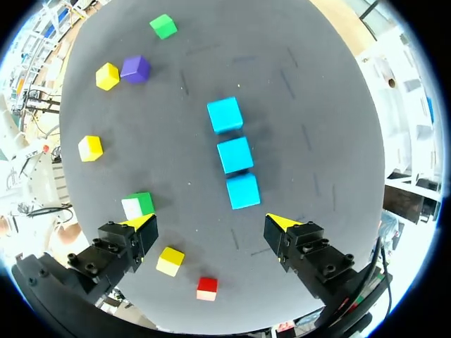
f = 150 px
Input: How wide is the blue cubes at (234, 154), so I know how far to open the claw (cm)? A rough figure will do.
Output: About 3 cm, judging by the image.
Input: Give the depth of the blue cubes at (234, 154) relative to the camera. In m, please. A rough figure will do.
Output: It's roughly 0.14 m from the lens.
